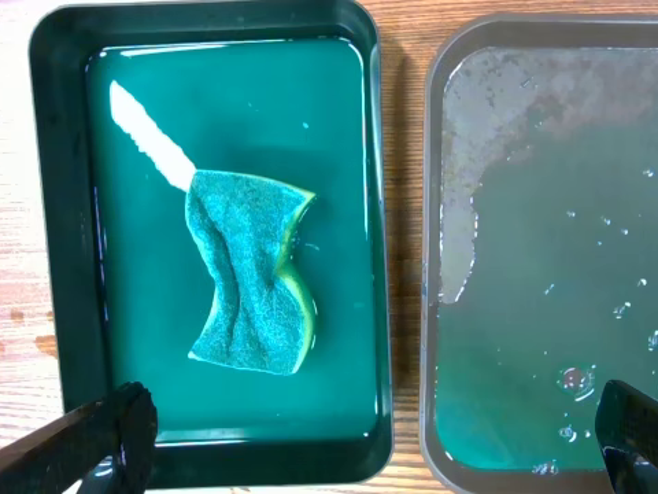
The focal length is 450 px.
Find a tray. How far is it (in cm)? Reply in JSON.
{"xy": [261, 432], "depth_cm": 28.9}
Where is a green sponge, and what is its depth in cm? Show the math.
Location: (246, 207)
Opposite edges: (249, 175), (251, 369)
Size in the image = sqrt((251 - 249)**2 + (369 - 175)**2) = 194 px
True size ~ 10.9 cm
Depth = focal length * true size / size in the image = 450 * 10.9 / 194 = 25.3 cm
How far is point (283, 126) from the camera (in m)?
0.273
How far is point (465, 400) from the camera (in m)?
0.290
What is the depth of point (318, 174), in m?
0.276
